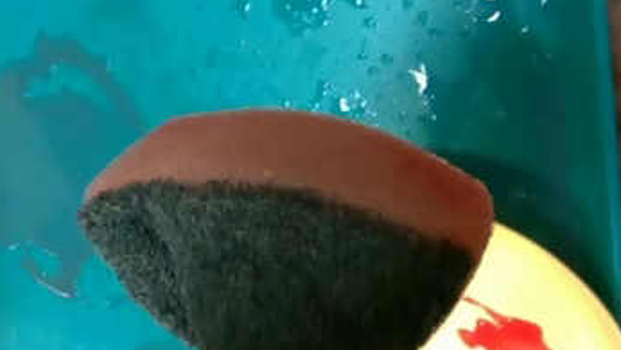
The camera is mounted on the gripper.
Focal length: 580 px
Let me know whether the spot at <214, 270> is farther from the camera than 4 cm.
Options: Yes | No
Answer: Yes
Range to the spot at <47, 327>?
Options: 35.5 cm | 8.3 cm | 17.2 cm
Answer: 35.5 cm
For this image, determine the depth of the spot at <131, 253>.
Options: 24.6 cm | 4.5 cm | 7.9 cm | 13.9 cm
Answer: 7.9 cm
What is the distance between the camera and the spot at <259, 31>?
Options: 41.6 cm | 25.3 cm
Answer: 25.3 cm
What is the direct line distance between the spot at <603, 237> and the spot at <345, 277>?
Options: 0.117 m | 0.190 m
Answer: 0.190 m
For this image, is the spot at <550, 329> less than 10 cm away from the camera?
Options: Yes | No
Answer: No
